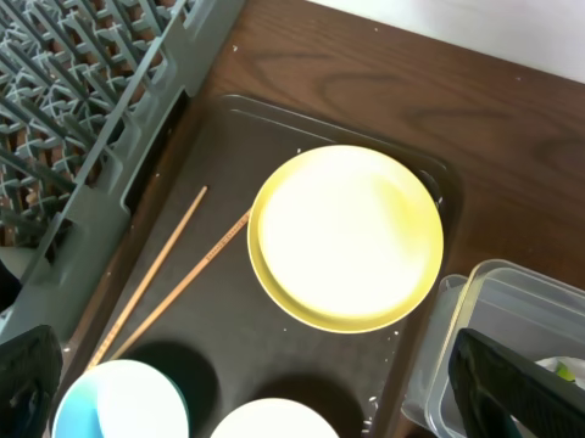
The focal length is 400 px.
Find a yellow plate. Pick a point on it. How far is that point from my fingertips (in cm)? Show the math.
Where the fingertips would meet: pixel (249, 362), depth ≈ 9.5 cm
Yellow plate: pixel (346, 231), depth ≈ 39.9 cm
Forward = object depth - fingertip depth = 39.9 - 9.5 = 30.4 cm
Right of the fingertips ≈ 9.7 cm
Down from the fingertips ≈ -2.0 cm
Total distance = √(forward² + right² + down²) = √(30.4² + 9.7² + (-2.0)²) = 32.0 cm
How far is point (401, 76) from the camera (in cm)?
44.7
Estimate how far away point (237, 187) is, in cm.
42.7
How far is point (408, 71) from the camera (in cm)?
44.8
